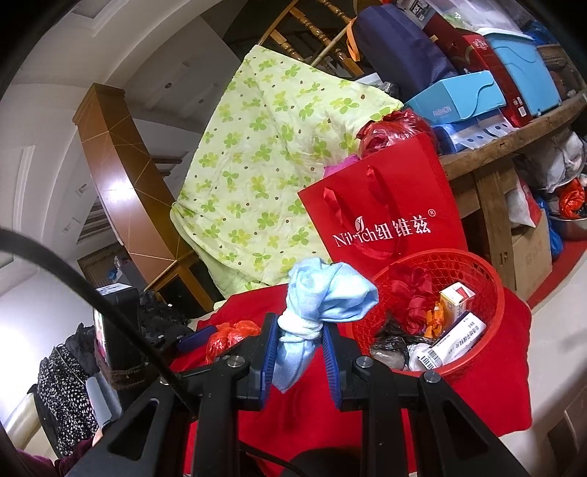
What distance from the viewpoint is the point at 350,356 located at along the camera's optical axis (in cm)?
8.5

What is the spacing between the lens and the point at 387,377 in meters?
0.07

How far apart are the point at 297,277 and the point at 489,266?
0.997 ft

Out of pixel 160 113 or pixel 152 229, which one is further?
pixel 160 113

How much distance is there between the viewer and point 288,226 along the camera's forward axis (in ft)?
4.13

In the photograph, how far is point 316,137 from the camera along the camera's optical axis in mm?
787

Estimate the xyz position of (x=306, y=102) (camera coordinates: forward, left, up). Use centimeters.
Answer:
(79.1, -4.0, 66.3)

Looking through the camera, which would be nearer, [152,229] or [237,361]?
[237,361]

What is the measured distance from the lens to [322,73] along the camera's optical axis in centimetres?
76.6

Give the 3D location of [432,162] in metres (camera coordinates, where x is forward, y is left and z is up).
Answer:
(0.296, -0.221, 0.157)

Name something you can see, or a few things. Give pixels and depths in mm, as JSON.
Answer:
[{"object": "soft knotted blue cloth", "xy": [323, 293], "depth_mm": 105}]

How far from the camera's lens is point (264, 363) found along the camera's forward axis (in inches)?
3.15

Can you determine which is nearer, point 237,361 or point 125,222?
point 237,361

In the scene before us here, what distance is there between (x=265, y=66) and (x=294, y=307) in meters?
1.44

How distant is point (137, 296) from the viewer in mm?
123

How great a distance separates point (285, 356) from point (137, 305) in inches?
4.13

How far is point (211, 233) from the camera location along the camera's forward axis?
4.385 feet

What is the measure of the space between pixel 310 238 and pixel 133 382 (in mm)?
1108
